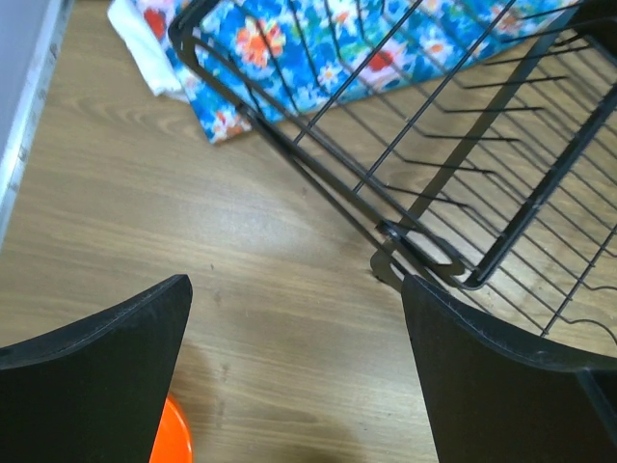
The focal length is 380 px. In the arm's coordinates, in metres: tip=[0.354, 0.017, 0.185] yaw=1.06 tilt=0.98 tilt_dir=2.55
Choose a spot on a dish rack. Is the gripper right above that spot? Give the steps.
Dish rack: at (474, 176)
Where the gripper would land: (280, 278)
Error right in the picture ≈ 0.171 m
Error up in the picture ≈ 0.089 m
Picture right, in the arm's axes = (cos(yaw), sin(yaw)) = (cos(1.06), sin(1.06)) = (0.489, 0.872)
Picture up, in the arm's axes = (-sin(yaw), cos(yaw)) = (-0.872, 0.489)
Move = error right × picture right + error up × picture up = 0.171 × (0.489, 0.872) + 0.089 × (-0.872, 0.489) = (0.006, 0.193) m
Target = tip + move = (0.354, 0.017) + (0.006, 0.193) = (0.360, 0.210) m
Length of the move = √(0.006² + 0.193²) = 0.193 m
Lined up (within 0.02 m)? 0.193 ≥ 0.02, so no
